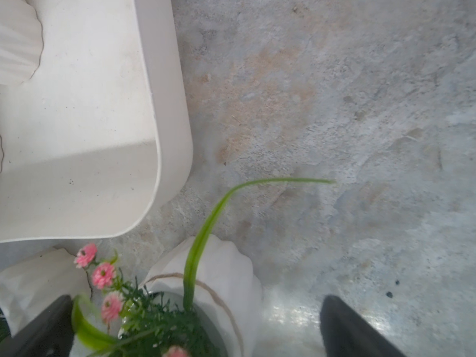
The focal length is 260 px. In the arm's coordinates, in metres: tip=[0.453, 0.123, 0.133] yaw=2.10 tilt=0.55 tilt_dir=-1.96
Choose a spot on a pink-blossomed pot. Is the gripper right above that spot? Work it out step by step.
Pink-blossomed pot: pixel (226, 284)
Spot straight below the gripper: (257, 223)
Offset right in the picture ≈ -0.012 m
Offset up in the picture ≈ -0.026 m
Picture right, in the arm's axes = (cos(yaw), sin(yaw)) = (cos(2.10), sin(2.10)) = (-0.505, 0.863)
Picture up, in the arm's axes = (-sin(yaw), cos(yaw)) = (-0.863, -0.505)
Move = offset right · picture right + offset up · picture up = -0.012 · (-0.505, 0.863) + (-0.026) · (-0.863, -0.505) = (0.028, 0.003) m
Target = tip + move = (0.453, 0.123) + (0.028, 0.003) = (0.481, 0.126) m
Distance to move = √(0.028² + 0.003²) = 0.028 m
Lined up (within 0.02 m)? 0.028 ≥ 0.02, so no
